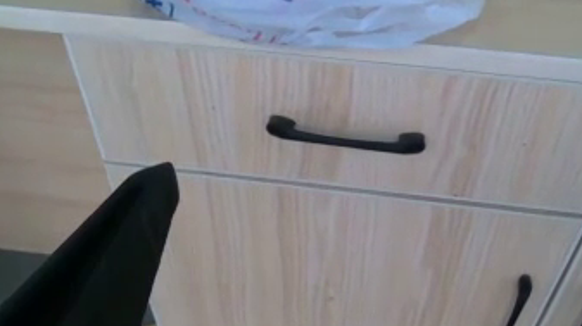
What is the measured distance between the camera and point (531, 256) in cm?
51.9

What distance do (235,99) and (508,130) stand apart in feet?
0.729

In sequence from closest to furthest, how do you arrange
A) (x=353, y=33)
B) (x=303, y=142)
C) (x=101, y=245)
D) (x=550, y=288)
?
1. (x=101, y=245)
2. (x=353, y=33)
3. (x=303, y=142)
4. (x=550, y=288)

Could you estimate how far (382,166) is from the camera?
48.5 centimetres

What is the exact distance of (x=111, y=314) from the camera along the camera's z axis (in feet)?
0.320

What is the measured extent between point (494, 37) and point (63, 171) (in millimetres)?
1047

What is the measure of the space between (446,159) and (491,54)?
10.3 centimetres

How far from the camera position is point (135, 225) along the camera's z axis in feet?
0.362

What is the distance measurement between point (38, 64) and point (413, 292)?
0.824 metres

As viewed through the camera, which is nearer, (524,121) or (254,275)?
(524,121)

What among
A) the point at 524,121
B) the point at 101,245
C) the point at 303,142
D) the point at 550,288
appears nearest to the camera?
the point at 101,245

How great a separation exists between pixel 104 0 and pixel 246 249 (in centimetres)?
26.8

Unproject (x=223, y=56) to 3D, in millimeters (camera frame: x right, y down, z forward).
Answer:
(-49, -81, 449)

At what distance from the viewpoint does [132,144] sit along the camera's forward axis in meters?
0.527

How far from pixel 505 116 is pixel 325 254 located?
0.234 meters

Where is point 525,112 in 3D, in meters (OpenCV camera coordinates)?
(0.185, -0.039, 0.424)

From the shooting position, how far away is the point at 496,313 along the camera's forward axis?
0.584 m

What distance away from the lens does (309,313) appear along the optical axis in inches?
25.35

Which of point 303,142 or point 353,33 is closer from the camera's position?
point 353,33

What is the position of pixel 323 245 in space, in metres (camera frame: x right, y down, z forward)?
(0.036, 0.085, 0.565)

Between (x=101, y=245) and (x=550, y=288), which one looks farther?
(x=550, y=288)

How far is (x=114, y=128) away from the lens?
52.0 centimetres

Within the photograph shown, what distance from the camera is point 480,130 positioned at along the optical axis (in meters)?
0.443
